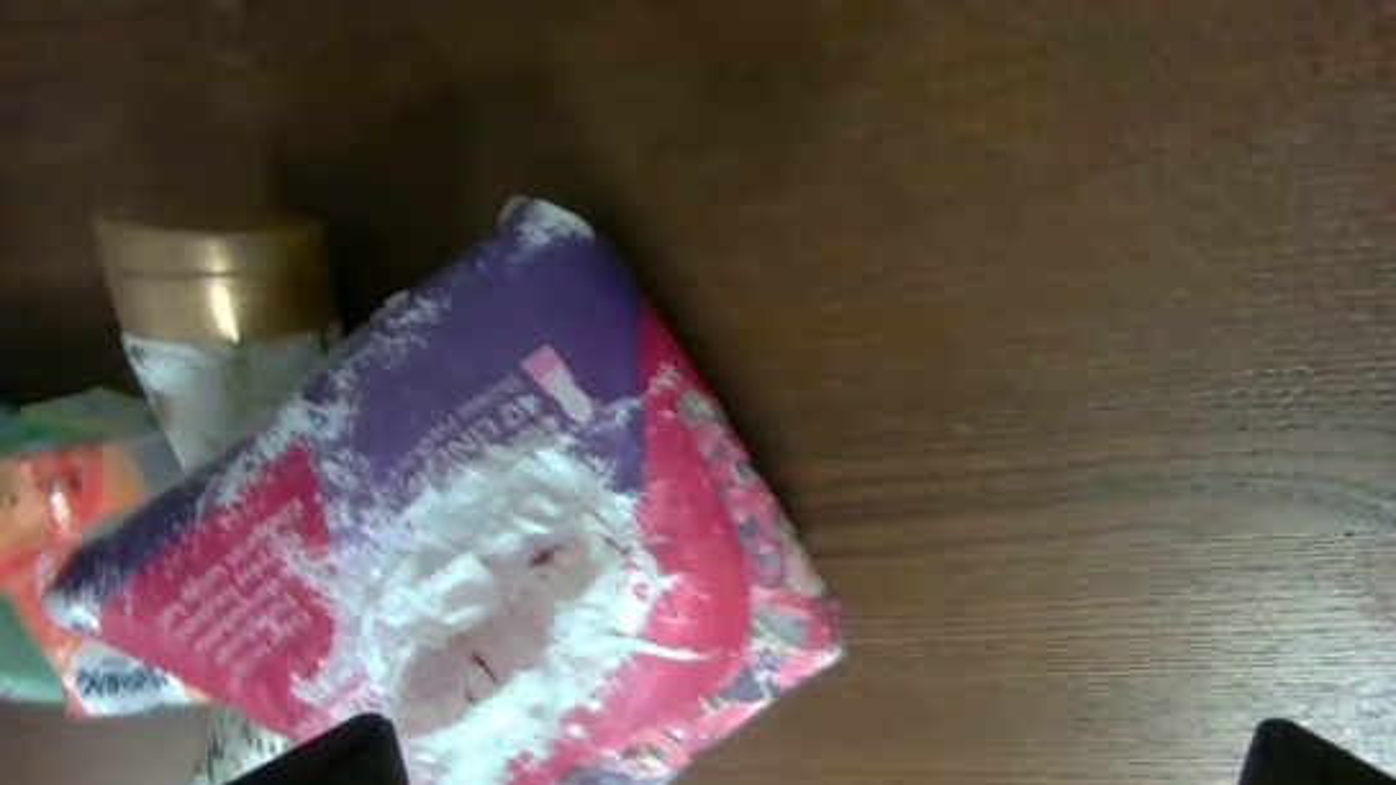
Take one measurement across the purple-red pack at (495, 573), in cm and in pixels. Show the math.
Physical size ~ 12.1 cm
Endpoints: (294, 735), (713, 399)
Apparent size = sqrt((713 - 294)**2 + (735 - 399)**2) = 537 px
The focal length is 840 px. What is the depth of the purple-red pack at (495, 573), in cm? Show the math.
Distance = focal length * physical size / apparent size = 840 * 12.1 / 537 = 18.9 cm
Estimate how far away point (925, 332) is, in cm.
21.0
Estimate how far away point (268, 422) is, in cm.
17.8
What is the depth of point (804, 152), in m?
0.203
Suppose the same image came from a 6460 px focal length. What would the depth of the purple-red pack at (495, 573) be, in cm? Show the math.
Distance = focal length * physical size / apparent size = 6460 * 12.1 / 537 = 145.6 cm
